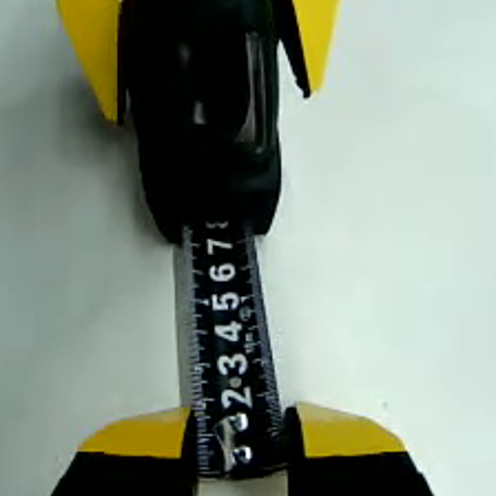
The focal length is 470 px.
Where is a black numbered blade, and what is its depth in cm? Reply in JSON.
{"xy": [238, 410], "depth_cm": 11.9}
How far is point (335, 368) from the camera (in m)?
0.131
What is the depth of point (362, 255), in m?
0.156
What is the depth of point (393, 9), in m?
0.264
